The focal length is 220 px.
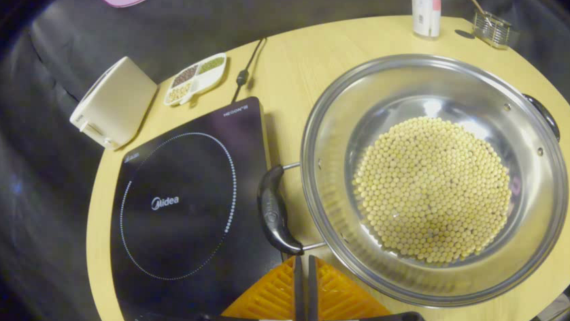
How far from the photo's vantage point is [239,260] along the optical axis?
16.7 cm

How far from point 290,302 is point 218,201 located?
0.141m

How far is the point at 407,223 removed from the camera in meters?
0.189

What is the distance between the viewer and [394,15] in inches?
16.25

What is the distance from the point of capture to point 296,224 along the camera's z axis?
0.224 meters

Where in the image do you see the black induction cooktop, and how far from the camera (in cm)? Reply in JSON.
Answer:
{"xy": [183, 207], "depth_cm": 21.1}

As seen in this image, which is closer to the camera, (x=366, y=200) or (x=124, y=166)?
(x=366, y=200)

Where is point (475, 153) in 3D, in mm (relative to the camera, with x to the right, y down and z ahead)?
(233, -14, 193)

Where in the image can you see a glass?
[492,30]

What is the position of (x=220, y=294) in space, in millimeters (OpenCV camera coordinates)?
(-60, 132, 153)

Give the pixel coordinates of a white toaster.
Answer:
(112,101)

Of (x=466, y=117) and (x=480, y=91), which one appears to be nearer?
(x=480, y=91)

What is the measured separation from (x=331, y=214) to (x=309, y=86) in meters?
0.253

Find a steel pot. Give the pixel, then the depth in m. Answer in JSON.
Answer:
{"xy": [337, 125], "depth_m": 0.212}

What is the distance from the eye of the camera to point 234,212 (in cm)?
19.3

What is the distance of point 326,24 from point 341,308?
1.985 ft

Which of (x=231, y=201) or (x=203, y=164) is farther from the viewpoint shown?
(x=203, y=164)

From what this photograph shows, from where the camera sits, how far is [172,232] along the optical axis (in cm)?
19.9

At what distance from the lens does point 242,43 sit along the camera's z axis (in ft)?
1.600

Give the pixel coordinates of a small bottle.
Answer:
(426, 5)

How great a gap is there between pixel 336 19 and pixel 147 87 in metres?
0.521

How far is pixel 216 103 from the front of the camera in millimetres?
379
